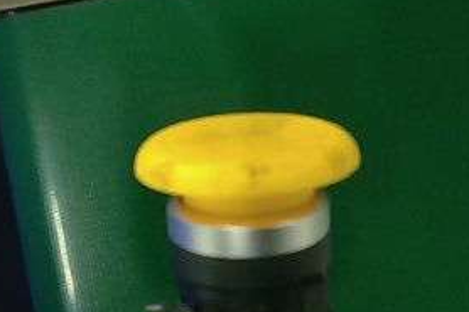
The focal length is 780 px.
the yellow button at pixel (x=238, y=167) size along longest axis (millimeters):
43
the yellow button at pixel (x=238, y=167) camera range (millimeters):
143
